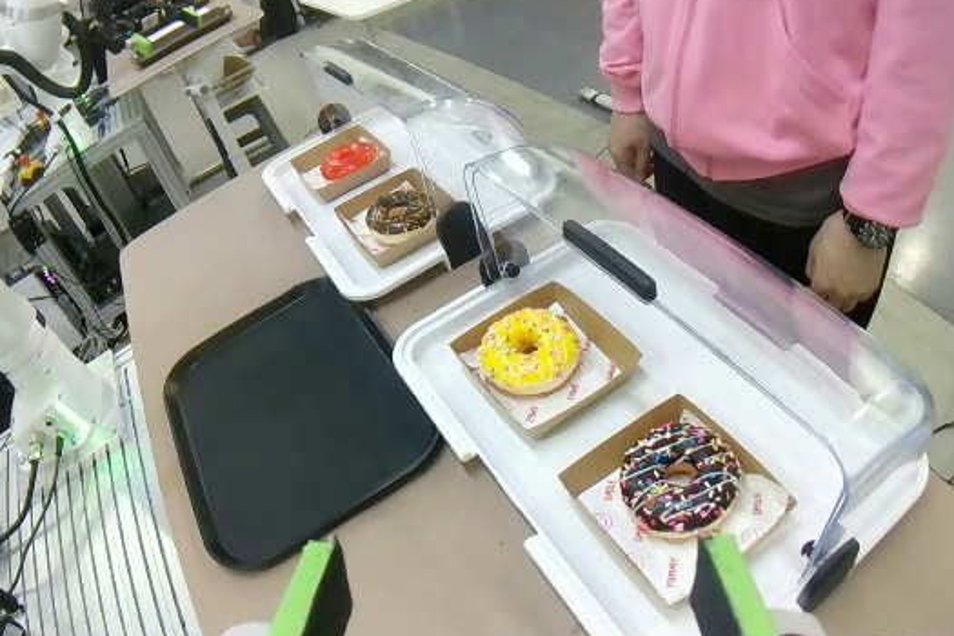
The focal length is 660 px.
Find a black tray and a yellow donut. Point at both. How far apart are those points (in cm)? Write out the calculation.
Black tray: at (298, 426), depth ≈ 65.7 cm
Yellow donut: at (527, 353), depth ≈ 61.7 cm
Difference in the image plane ≈ 24.6 cm
Depth difference = 65.7 − 61.7 = 4.0 cm
Straight-line distance = √(difference in the image plane² + depth difference²) = √(24.6² + 4.0²) = 24.9 cm
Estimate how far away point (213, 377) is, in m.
0.74
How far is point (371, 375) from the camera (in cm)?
68.0
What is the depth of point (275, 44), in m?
4.07
